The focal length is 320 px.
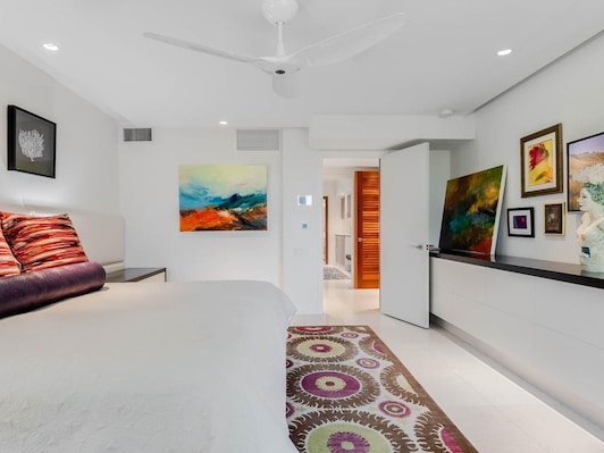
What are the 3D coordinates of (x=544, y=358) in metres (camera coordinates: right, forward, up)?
(1.66, 2.25, -0.90)

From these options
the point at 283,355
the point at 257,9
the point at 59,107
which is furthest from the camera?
the point at 59,107

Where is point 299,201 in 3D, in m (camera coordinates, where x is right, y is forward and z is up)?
(-0.04, 4.23, 0.33)

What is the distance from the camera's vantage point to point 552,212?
9.11 feet

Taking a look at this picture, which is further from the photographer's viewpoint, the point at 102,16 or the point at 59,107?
the point at 59,107

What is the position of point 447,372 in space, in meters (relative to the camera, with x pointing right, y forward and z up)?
(1.18, 2.64, -1.19)

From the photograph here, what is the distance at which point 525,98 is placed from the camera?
3090 mm

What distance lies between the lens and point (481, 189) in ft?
11.7

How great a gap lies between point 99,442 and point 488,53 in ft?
10.6

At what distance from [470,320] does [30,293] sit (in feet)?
11.1

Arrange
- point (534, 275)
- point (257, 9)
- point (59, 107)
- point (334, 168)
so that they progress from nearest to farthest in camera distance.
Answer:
point (257, 9) < point (534, 275) < point (59, 107) < point (334, 168)

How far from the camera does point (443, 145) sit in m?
4.29

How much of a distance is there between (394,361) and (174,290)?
6.45 ft

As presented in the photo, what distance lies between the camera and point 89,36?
2173 mm

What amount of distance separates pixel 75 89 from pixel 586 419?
4838 mm

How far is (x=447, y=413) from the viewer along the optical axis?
6.75ft

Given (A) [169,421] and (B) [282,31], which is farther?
(B) [282,31]

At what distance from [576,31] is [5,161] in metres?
4.19

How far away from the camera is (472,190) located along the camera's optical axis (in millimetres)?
3717

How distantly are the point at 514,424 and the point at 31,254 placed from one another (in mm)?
3042

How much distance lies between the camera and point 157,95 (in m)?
3.17

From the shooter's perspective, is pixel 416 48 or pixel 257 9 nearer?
pixel 257 9

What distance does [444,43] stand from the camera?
7.77ft
